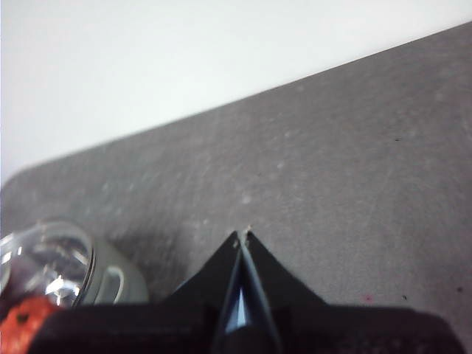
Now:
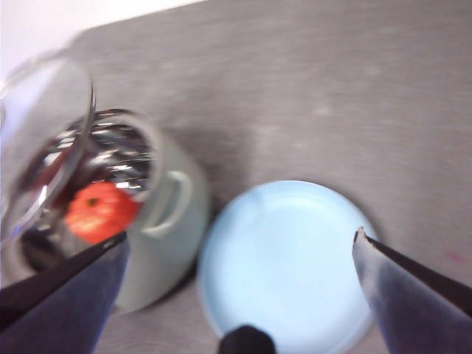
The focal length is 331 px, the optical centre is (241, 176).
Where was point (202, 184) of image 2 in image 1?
[139, 281]
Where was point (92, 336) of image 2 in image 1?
on the gripper
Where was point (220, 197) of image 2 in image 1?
[158, 293]
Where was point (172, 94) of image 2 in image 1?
[110, 209]
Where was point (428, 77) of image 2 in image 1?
[321, 162]
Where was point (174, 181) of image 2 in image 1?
[107, 276]
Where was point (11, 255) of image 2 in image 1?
out of view
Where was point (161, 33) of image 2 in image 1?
[99, 161]
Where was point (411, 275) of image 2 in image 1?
on the gripper
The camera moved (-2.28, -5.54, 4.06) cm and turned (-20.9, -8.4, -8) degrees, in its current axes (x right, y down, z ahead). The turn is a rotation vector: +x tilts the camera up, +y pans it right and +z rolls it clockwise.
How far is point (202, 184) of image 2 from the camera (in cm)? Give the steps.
In image 1: (139, 281)
Lens distortion: small
Without the rotation = (139, 281) rotated by (20.9, 8.4, 8) degrees = (189, 145)
Shift in y = 145 − 184 = -39 px
Pixels from centre = 145 − 176 = -31 px
Depth = (focal length × move down − pixels from centre × move ahead) ÷ shift = (331 × (-5.54) − (-31) × 4.06) ÷ (-39) = (-1833.74 − (-125.86)) ÷ (-39) = -1707.88 ÷ (-39) = 43.8 cm
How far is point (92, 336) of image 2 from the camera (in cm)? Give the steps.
In image 1: it moves with the camera, so can't triangulate
Depth by eye ≈ 10.2 cm
